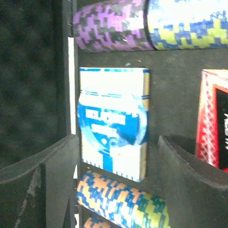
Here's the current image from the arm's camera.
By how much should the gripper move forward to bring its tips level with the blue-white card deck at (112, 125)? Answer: Estimated 0.02 m.
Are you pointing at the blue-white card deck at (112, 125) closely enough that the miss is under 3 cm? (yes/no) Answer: Yes.
